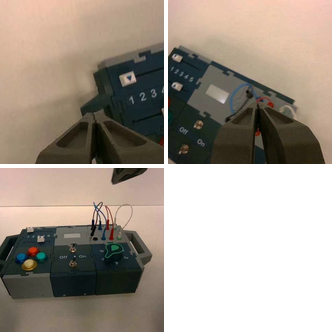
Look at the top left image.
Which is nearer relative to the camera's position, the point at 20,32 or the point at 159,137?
the point at 159,137

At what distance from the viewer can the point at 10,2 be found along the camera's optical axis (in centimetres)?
36.7

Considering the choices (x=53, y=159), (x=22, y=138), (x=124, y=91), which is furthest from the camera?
(x=22, y=138)

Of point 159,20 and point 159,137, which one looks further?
point 159,20

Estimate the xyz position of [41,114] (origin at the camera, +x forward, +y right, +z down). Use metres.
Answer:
(0.365, -0.066, 0.054)

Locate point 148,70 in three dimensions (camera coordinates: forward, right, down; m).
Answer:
(0.288, 0.086, -0.015)

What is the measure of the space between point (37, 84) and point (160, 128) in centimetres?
19.7

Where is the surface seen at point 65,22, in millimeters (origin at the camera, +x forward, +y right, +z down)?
(370, -27, -98)

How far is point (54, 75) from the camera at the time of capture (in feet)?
1.204

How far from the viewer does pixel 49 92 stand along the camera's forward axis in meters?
0.366

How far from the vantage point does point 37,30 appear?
0.368 meters

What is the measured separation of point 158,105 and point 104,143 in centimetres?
20.0

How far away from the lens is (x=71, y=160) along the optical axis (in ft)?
0.257

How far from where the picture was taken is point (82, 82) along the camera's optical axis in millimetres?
369

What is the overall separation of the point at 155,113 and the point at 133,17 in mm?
174

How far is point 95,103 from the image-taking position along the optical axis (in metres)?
0.284

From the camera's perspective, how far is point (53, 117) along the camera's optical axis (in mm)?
365

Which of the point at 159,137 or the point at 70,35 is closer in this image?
the point at 159,137

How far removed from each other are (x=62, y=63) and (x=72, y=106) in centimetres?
7.3

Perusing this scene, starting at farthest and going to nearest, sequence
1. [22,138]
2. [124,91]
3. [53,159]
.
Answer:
[22,138]
[124,91]
[53,159]

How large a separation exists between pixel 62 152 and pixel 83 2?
331mm

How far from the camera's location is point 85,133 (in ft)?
0.343

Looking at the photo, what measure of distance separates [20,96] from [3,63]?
6.0 cm
